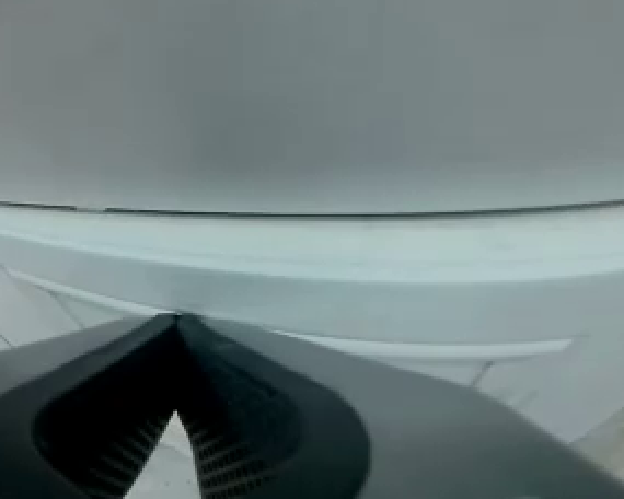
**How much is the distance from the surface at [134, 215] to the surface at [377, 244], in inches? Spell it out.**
three inches

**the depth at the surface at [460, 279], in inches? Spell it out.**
four inches

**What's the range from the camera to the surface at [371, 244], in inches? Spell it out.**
four inches

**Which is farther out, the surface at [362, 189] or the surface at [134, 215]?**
the surface at [134, 215]

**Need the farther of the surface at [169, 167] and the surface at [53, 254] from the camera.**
the surface at [53, 254]

